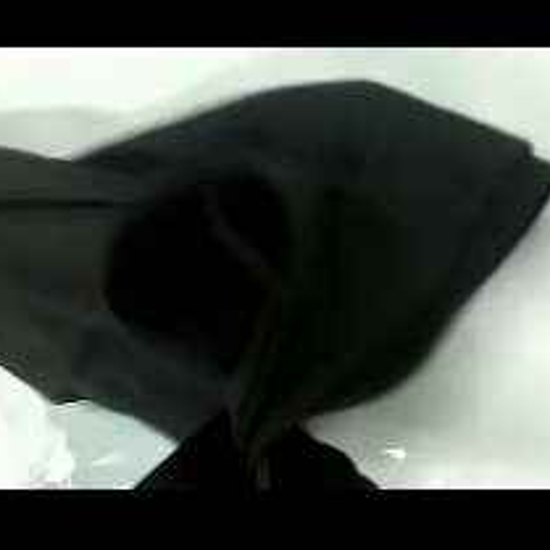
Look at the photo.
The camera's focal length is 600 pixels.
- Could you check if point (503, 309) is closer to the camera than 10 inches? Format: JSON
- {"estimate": true}
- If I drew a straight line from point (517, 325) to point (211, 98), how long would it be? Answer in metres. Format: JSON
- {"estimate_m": 0.128}
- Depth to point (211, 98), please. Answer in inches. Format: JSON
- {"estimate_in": 8.6}
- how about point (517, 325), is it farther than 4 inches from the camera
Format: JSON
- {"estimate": true}
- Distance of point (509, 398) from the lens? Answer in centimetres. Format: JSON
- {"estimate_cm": 18.1}
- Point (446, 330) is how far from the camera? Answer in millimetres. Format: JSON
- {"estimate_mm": 188}
